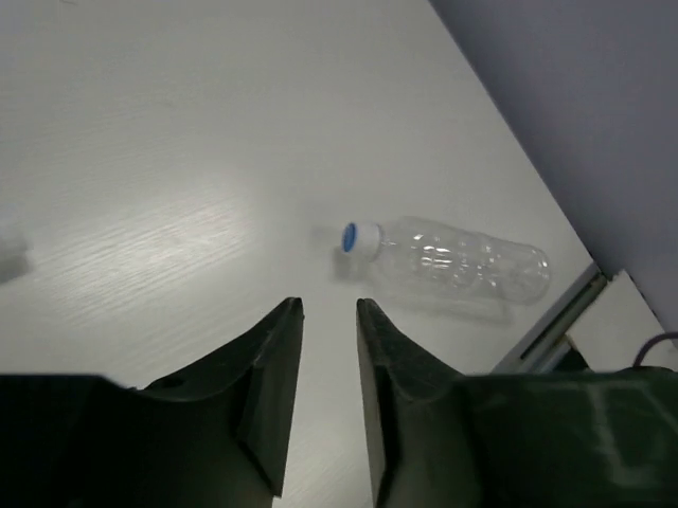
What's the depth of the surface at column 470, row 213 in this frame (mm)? 476 millimetres.
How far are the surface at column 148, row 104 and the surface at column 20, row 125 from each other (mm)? 88 millimetres.
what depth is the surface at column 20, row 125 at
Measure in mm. 279 millimetres.
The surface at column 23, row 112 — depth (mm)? 283 millimetres.
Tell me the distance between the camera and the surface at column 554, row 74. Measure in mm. 554 millimetres.
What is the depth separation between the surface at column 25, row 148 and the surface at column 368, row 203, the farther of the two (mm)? 130 millimetres.
